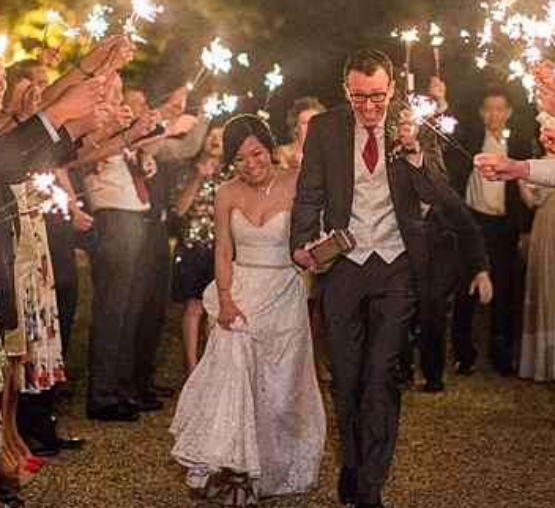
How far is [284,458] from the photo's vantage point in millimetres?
7409

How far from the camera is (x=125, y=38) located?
621 cm

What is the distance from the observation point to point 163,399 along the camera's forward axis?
10.1 meters

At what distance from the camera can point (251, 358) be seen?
7385 mm

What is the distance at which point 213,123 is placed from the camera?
37.5 ft

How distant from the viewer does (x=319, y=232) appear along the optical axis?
24.3 ft

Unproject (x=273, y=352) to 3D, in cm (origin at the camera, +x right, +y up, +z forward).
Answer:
(-2, -56, 748)

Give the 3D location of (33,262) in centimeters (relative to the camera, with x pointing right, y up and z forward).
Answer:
(-142, -5, 754)

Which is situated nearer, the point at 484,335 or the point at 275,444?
the point at 275,444

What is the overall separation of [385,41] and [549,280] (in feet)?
48.7

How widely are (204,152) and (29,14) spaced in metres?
8.83

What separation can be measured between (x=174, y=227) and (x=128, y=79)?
12.7 meters

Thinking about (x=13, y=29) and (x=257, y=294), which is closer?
(x=257, y=294)

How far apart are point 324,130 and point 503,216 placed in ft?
14.4

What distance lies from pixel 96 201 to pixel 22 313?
8.34 ft

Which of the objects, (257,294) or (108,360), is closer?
(257,294)

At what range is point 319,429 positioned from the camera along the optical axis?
750 cm

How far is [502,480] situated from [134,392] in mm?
3314

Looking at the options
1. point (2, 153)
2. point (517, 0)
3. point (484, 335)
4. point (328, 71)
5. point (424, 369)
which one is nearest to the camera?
point (2, 153)

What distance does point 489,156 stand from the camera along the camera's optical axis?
20.7 feet

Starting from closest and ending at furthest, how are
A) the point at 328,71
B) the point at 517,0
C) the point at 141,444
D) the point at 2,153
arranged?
1. the point at 2,153
2. the point at 141,444
3. the point at 517,0
4. the point at 328,71

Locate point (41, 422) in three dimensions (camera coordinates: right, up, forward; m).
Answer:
(-1.50, -1.07, 8.27)

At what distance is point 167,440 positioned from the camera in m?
8.66
